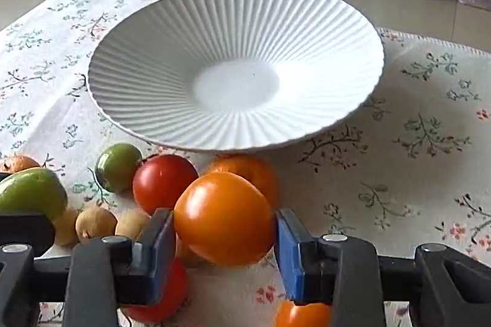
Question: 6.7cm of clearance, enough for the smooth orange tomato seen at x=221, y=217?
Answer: Yes

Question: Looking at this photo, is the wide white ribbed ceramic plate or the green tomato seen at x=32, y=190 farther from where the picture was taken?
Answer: wide white ribbed ceramic plate

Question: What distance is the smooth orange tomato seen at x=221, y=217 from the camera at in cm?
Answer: 12.9

